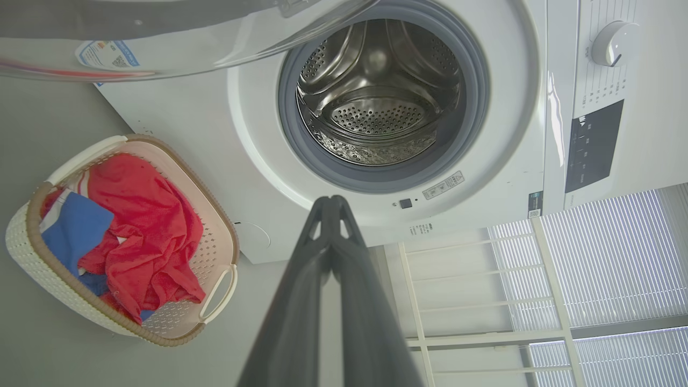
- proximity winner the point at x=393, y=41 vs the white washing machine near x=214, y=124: the white washing machine near x=214, y=124
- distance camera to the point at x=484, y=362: 1.49 metres
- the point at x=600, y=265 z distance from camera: 1.30 metres
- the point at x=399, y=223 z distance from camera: 0.57 metres
